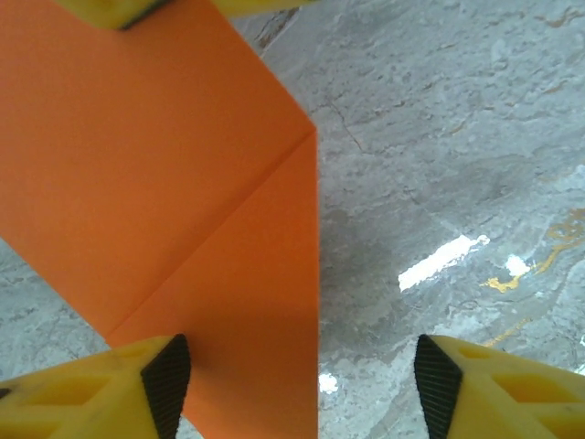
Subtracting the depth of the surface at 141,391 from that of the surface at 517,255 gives 0.056 m.
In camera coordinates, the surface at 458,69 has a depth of 0.115 m.
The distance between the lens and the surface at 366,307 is 0.122 m.
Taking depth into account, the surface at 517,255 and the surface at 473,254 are 0.016 m apart.
